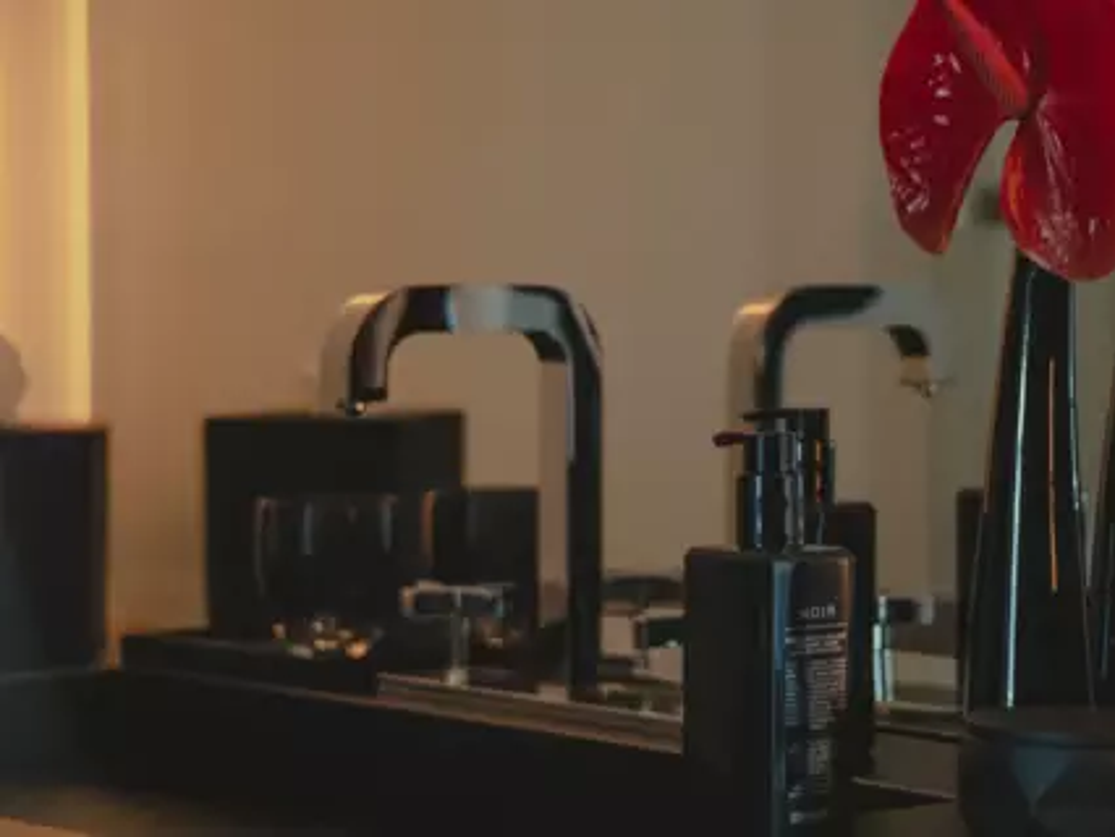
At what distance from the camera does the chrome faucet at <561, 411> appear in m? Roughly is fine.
about 1.8 metres

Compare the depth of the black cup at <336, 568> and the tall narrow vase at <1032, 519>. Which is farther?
the black cup

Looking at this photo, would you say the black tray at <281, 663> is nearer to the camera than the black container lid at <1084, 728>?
no

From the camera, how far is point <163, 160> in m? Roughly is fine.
about 2.0 metres

